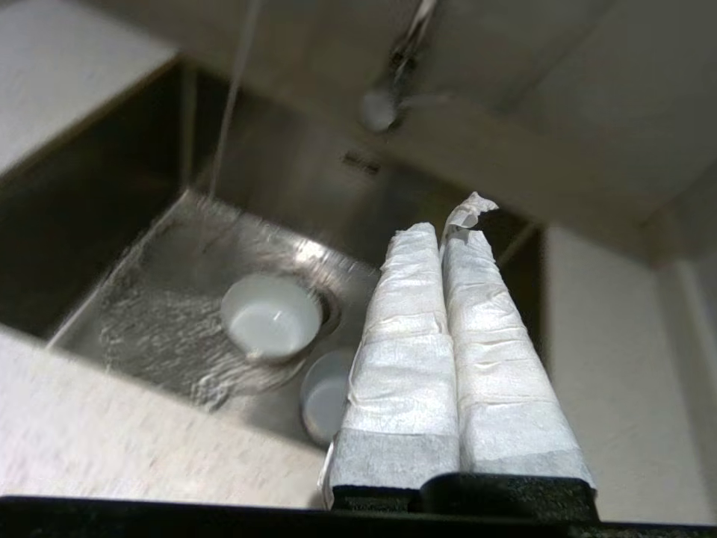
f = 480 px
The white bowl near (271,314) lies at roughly 25.4 inches from the camera.
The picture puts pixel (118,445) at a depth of 12.0 inches.
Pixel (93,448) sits 11.8 inches from the camera.
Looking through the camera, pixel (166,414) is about 12.8 inches away.
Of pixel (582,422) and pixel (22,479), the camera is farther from pixel (582,422).
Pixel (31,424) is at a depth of 11.8 inches.
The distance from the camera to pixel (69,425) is 12.0 inches.
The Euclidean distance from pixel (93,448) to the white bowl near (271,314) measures 13.9 inches.
